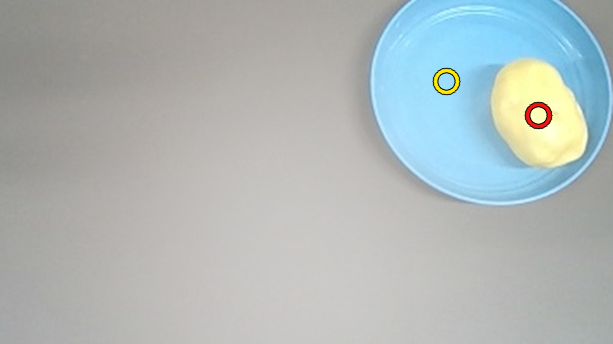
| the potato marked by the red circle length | 4 in. |
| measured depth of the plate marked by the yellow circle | 22 in. |
